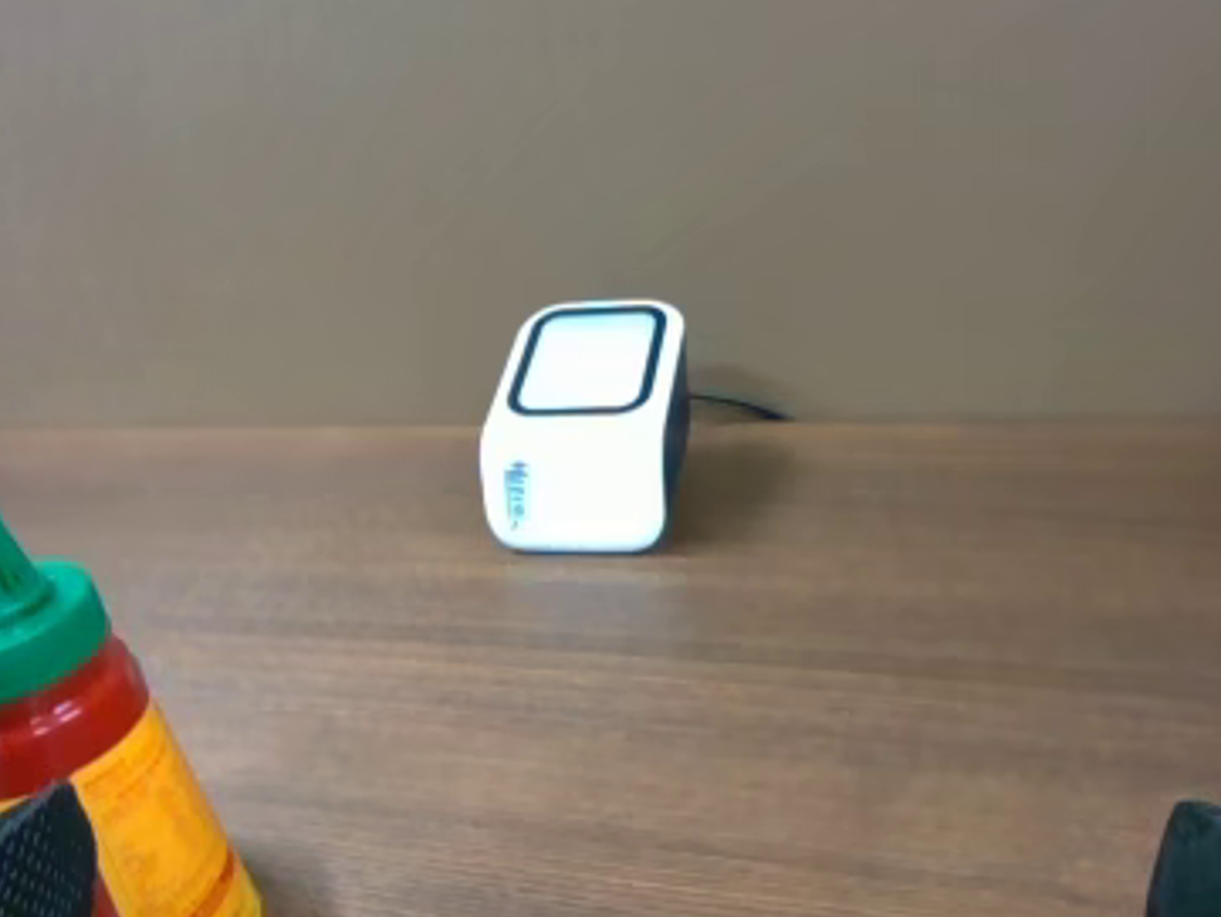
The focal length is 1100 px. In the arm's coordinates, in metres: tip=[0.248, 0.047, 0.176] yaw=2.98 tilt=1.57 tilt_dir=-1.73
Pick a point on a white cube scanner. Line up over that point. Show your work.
White cube scanner: at (590, 414)
Where the gripper would land: below the picture
Error right in the picture ≈ -0.035 m
Error up in the picture ≈ 0.405 m
Picture right, in the arm's axes = (cos(yaw), sin(yaw)) = (cos(2.98), sin(2.98)) = (-0.987, 0.161)
Picture up, in the arm's axes = (-sin(yaw), cos(yaw)) = (-0.161, -0.987)
Move = error right × picture right + error up × picture up = -0.035 × (-0.987, 0.161) + 0.405 × (-0.161, -0.987) = (-0.031, -0.405) m
Target = tip + move = (0.248, 0.047) + (-0.031, -0.405) = (0.217, -0.358) m
Distance to move = √((-0.031)² + (-0.405)²) = 0.406 m
Lined up before the move (within 0.02 m)? 0.406 ≥ 0.02, so no
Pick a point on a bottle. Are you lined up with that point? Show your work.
Bottle: at (18, 671)
Where the gripper would land: below the picture
Error right in the picture ≈ -0.127 m
Error up in the picture ≈ 0.105 m
Picture right, in the arm's axes = (cos(yaw), sin(yaw)) = (cos(2.98), sin(2.98)) = (-0.987, 0.161)
Picture up, in the arm's axes = (-sin(yaw), cos(yaw)) = (-0.161, -0.987)
Move = error right × picture right + error up × picture up = -0.127 × (-0.987, 0.161) + 0.105 × (-0.161, -0.987) = (0.108, -0.124) m
Target = tip + move = (0.248, 0.047) + (0.108, -0.124) = (0.356, -0.077) m
Distance to move = √(0.108² + (-0.124)²) = 0.164 m
Lined up (within 0.02 m)? 0.164 ≥ 0.02, so no
